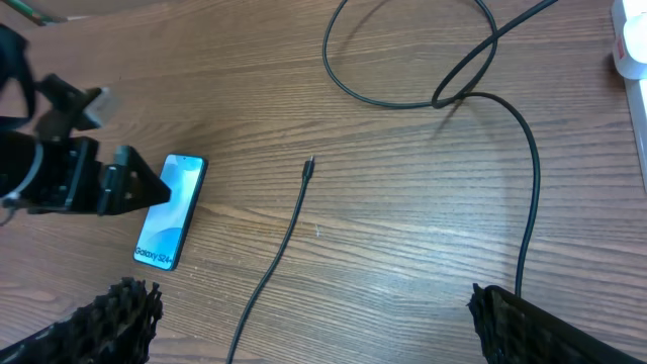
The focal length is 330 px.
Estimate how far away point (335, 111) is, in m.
0.414
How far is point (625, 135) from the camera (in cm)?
29.9
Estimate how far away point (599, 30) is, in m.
0.333
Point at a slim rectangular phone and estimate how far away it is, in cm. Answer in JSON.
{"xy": [158, 249], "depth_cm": 43.7}
